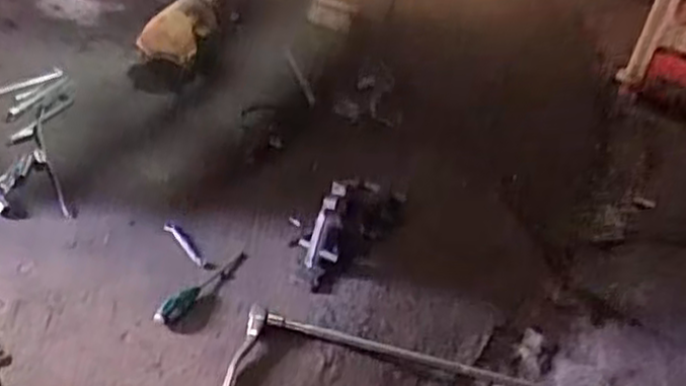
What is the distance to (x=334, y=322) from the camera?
1277 mm

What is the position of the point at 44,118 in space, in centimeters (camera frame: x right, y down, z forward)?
(-69.3, -17.7, 177.8)

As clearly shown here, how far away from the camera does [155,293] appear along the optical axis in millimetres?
1272

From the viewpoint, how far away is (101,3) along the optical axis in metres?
2.43

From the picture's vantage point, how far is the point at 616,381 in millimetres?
1351

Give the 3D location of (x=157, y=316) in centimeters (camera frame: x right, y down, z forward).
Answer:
(-28.6, 19.0, 118.0)

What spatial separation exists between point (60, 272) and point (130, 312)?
15.3 centimetres

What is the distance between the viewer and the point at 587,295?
154.8 cm

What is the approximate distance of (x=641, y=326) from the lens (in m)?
1.46

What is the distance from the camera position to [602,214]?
70.28 inches

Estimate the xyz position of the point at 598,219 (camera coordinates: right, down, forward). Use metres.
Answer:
(0.517, 0.064, 1.766)

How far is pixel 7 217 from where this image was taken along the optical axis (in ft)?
4.68

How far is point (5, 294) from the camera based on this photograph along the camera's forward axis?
122.4 centimetres
